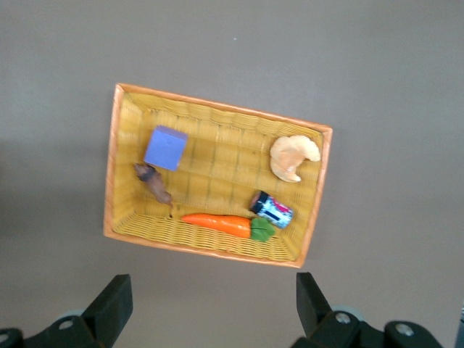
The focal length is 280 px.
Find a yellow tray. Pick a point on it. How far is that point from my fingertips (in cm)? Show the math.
Where the fingertips would meet: at (215, 277), depth ≈ 16.4 cm
Yellow tray: at (116, 159), depth ≈ 49.9 cm
Forward = object depth - fingertip depth = 49.9 - 16.4 = 33.5 cm
Right of the fingertips ≈ -19.8 cm
Down from the fingertips ≈ -8.7 cm
Total distance = sqrt(forward^2 + right^2 + down^2) = sqrt(33.5^2 + (-19.8)^2 + (-8.7)^2) = 39.9 cm
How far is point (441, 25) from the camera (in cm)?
55.2
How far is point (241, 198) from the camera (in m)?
0.59
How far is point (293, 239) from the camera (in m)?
0.58
